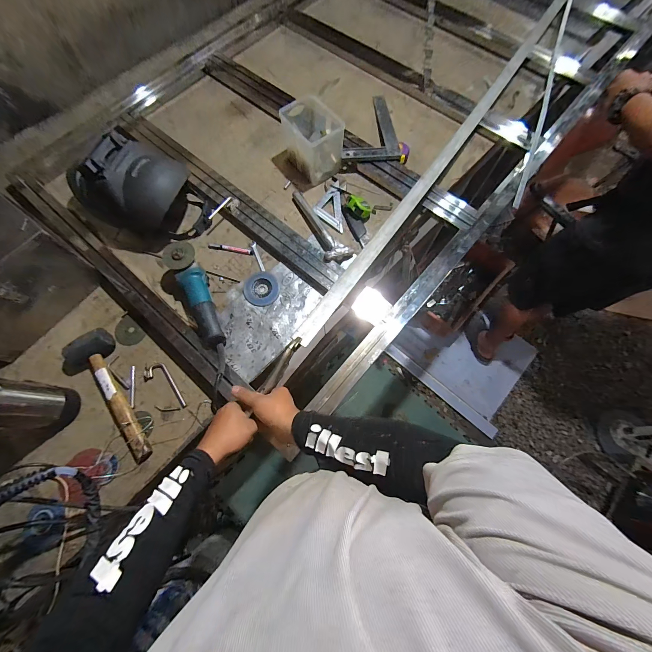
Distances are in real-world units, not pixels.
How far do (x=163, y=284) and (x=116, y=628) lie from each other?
2.335 ft

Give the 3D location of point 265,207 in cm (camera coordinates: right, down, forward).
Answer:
(-18.6, -36.4, 89.0)

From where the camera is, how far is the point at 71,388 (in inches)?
26.79

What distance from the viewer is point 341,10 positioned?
1135 mm

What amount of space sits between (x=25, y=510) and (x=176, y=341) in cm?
46.8

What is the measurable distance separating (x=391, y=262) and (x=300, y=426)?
804 millimetres

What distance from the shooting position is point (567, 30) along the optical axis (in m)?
1.060

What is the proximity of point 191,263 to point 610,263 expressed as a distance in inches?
44.59

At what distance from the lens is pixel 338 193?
86.9cm

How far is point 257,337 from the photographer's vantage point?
759 mm

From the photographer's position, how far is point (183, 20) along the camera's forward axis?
1580 millimetres

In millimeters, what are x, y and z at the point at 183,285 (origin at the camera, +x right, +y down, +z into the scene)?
(-361, -103, 732)

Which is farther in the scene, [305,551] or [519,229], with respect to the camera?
[519,229]

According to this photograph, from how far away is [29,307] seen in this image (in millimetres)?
725

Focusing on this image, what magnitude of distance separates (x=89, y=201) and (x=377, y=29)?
47.41 inches

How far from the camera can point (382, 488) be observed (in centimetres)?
37.3

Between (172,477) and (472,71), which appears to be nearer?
(172,477)

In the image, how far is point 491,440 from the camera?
1.362 metres

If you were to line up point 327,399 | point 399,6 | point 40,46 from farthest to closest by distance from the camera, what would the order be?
point 40,46, point 399,6, point 327,399

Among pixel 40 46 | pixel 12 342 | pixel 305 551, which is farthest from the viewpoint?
pixel 40 46

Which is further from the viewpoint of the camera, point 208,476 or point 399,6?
point 399,6

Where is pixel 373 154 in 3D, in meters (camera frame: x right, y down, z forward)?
(0.145, -0.530, 0.892)

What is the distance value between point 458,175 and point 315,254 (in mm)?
547
